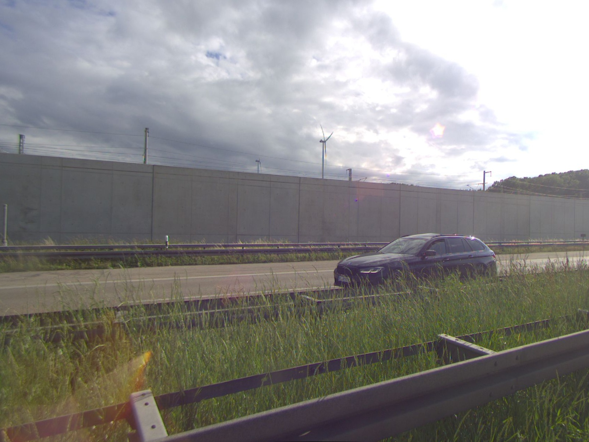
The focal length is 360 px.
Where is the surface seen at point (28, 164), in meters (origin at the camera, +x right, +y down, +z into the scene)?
(-13.97, -2.89, 20.26)

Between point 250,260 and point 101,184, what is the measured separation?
406 inches

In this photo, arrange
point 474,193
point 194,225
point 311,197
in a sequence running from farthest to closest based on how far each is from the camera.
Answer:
point 474,193 > point 311,197 > point 194,225

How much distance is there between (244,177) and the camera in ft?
83.3

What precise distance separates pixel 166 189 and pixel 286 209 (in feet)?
27.0

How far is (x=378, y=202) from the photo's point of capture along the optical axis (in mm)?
30560

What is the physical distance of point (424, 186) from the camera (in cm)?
3307

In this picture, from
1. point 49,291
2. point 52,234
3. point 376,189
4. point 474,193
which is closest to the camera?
point 49,291

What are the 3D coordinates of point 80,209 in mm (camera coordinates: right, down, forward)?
(-11944, -614, 21223)

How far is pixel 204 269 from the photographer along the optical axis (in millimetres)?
13762

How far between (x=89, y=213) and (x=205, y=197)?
651cm

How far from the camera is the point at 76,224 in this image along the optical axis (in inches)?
832

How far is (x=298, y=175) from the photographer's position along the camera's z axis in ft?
89.5

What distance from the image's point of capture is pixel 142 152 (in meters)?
45.7

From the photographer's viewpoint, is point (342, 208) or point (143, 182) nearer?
point (143, 182)

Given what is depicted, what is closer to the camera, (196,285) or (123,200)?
(196,285)

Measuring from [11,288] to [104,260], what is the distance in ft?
22.9

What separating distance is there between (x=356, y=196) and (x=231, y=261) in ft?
48.6

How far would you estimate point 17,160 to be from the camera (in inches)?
790

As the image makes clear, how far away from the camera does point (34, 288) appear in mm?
9502

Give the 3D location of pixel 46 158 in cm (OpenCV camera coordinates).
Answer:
(-1329, -324, 2062)

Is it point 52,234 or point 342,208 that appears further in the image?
point 342,208

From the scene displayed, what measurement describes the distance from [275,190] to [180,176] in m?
6.51
